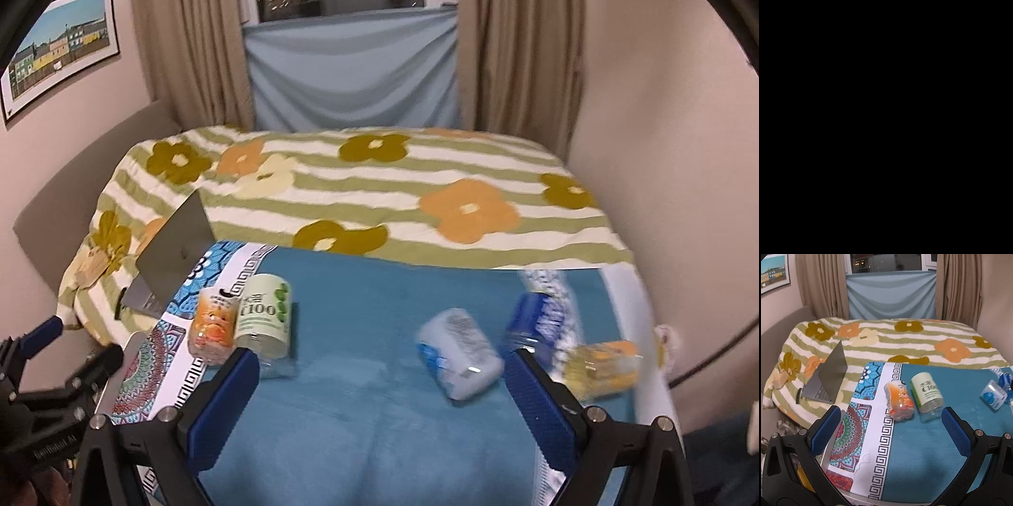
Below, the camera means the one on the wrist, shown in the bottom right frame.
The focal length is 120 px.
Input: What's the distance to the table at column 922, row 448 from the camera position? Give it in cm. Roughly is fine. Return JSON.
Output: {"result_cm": 23}
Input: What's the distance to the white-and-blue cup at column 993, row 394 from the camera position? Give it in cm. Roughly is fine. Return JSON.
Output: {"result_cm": 23}
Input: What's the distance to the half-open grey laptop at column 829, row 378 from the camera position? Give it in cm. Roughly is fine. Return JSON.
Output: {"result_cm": 52}
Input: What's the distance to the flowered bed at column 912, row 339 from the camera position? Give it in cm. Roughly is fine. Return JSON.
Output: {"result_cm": 86}
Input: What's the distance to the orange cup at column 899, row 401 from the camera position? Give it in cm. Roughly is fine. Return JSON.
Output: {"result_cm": 25}
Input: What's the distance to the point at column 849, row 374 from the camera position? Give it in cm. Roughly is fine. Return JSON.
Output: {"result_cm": 71}
